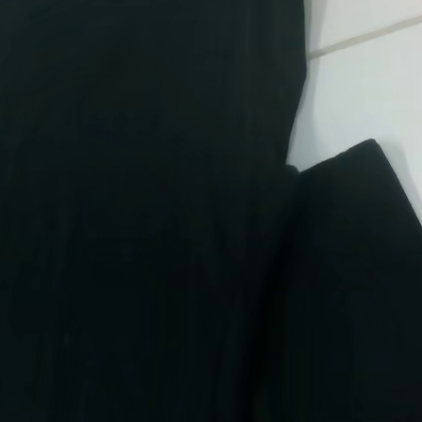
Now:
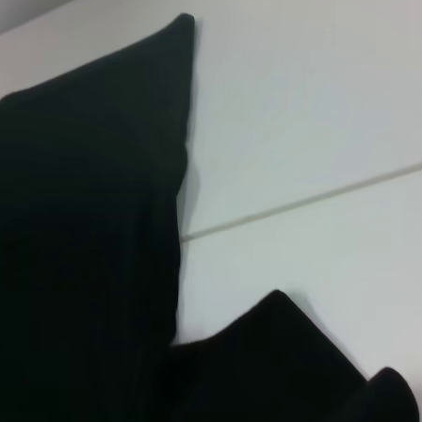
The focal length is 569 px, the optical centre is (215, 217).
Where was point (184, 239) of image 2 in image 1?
[311, 56]
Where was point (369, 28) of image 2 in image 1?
out of view
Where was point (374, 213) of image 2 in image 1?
out of view
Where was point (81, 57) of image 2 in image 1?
out of view
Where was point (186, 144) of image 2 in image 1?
out of view
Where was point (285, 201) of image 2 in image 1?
out of view
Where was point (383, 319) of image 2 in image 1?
out of view
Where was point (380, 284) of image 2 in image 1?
out of view
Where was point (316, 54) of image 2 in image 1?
out of view
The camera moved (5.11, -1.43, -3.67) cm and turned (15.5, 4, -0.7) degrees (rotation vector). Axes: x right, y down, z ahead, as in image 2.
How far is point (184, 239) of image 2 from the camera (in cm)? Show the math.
In image 1: (311, 56)
Lens distortion: small
Corrected for the turn = (311, 56) rotated by (-15.5, -4, 0.7) degrees = (268, 216)
Shift in x = 268 − 184 = 84 px
Pixels from centre = 268 − 215 = 53 px
Depth = (focal length × move right − pixels from centre × move ahead) ÷ shift = (569 × 5.11 − 53 × (-3.67)) ÷ 84 = (2907.59 − (-194.51)) ÷ 84 = 3102.1 ÷ 84 = 36.9 cm
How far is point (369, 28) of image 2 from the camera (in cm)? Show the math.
In image 1: out of view, so can't triangulate
Estimated depth ≈ 45.9 cm
